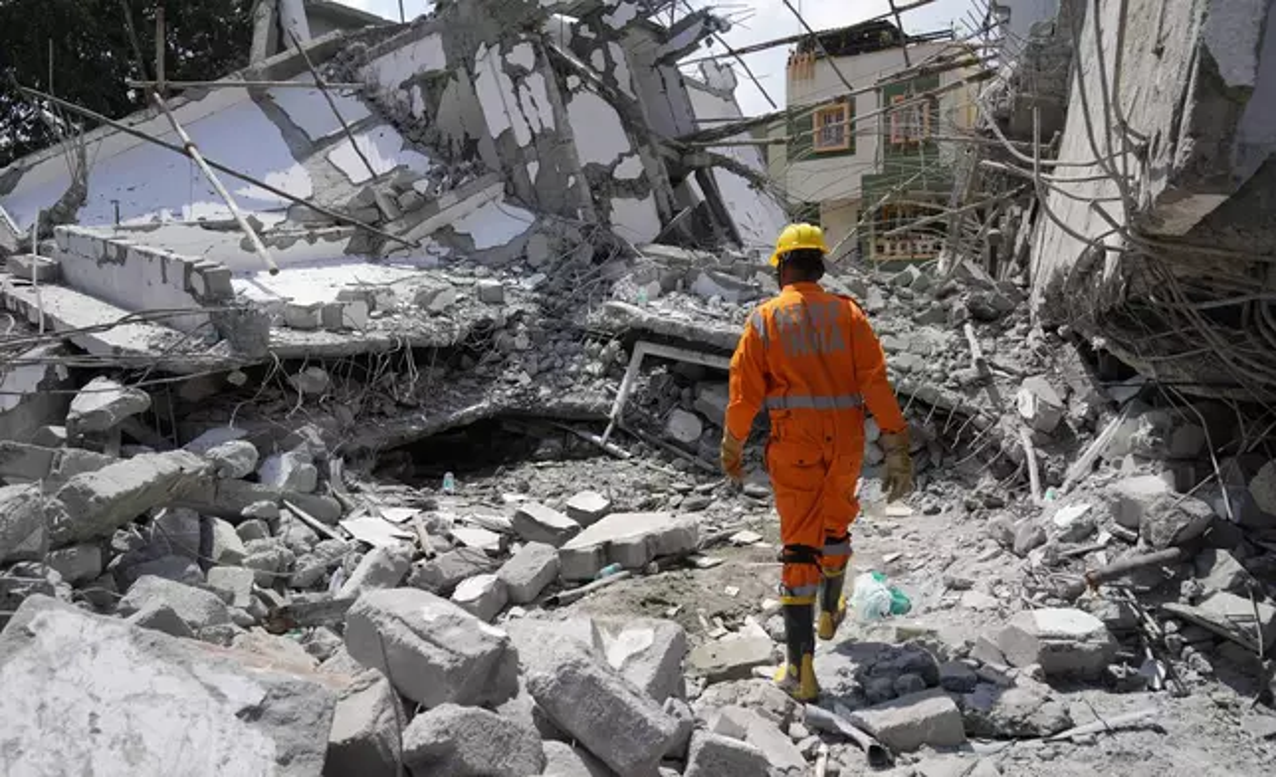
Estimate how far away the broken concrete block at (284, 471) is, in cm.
605.1
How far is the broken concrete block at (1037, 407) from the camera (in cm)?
600.0
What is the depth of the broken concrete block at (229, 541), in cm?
515.6
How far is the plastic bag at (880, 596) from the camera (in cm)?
483.6
